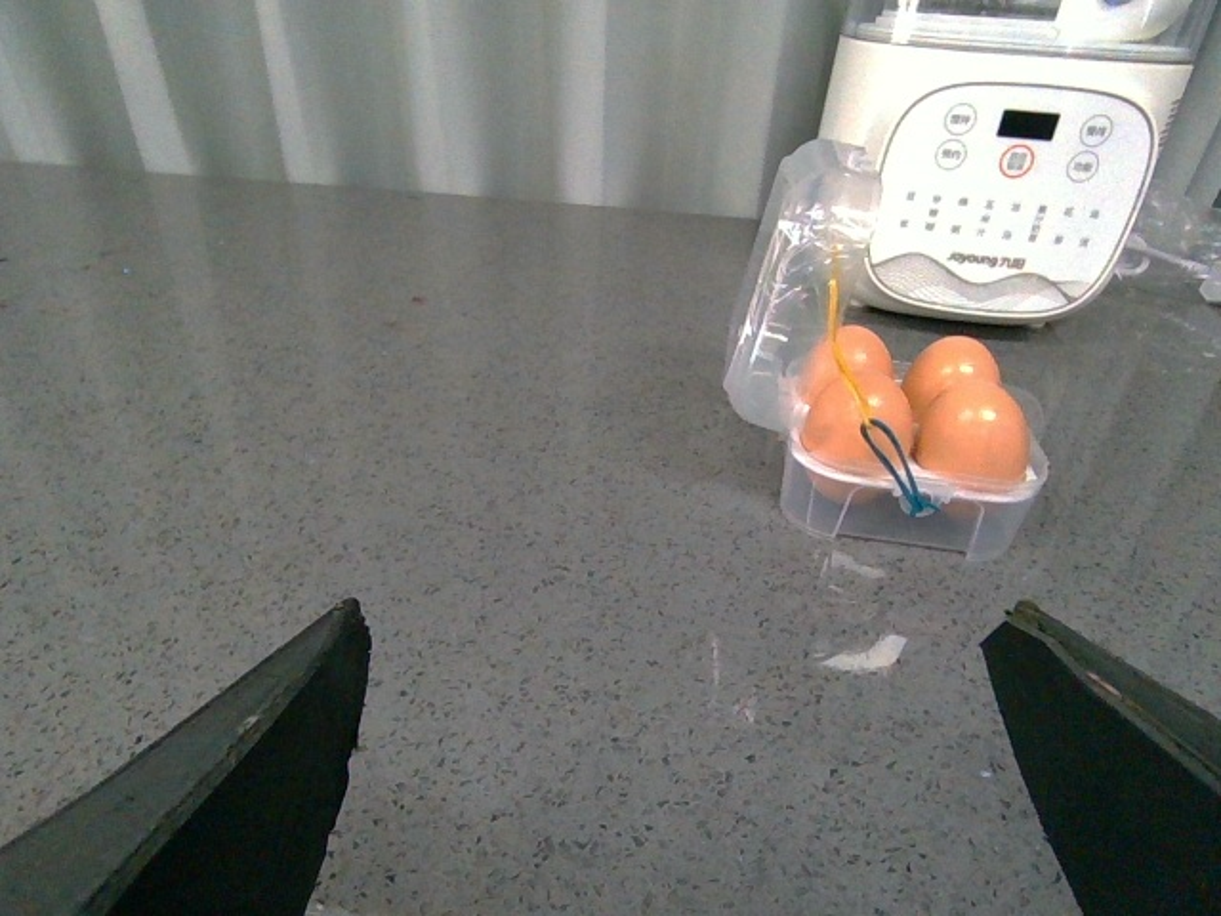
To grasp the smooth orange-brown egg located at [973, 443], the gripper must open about 39 mm.
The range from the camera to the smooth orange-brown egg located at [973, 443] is 283 mm.
